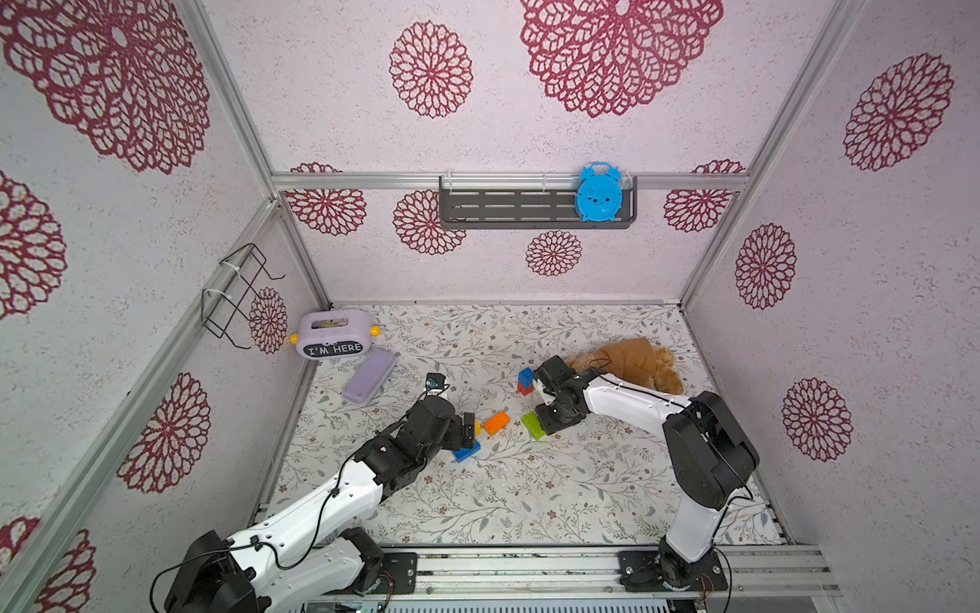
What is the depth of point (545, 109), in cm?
83.7
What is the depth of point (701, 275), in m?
1.17
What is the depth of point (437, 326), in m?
1.18
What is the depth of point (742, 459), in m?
0.51
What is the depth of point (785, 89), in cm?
81.1
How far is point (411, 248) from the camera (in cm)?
112.1
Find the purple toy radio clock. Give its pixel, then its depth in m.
(340, 333), 1.040 m
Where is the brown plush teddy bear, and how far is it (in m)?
(655, 368), 0.978 m
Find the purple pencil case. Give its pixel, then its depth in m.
(365, 382), 1.011 m
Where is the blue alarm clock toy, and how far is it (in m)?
(598, 194), 0.904 m
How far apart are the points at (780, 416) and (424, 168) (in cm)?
103.5
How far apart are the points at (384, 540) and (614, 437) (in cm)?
58.3
